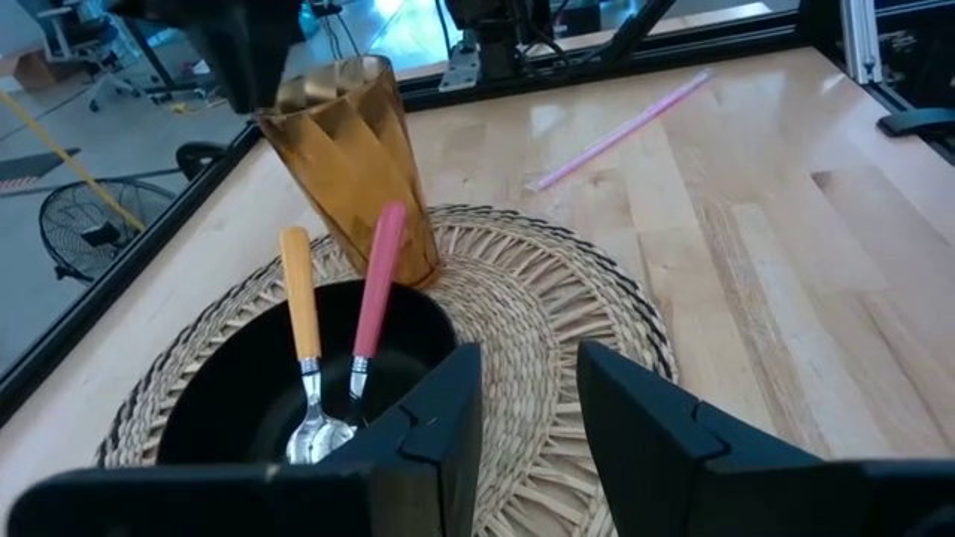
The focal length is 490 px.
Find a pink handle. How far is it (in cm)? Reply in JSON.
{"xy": [390, 228], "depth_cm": 29.3}
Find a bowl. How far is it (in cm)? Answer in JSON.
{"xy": [236, 415], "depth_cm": 28.5}
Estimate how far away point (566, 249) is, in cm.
37.5
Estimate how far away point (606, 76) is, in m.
0.595
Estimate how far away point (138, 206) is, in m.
1.500
